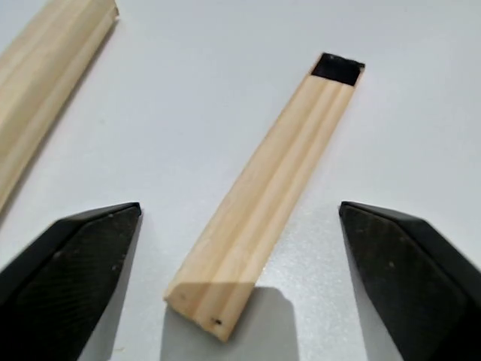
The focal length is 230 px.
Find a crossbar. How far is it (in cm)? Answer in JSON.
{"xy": [278, 165], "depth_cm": 10.2}
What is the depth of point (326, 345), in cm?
8.1
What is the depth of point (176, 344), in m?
0.083
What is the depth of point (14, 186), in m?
0.107
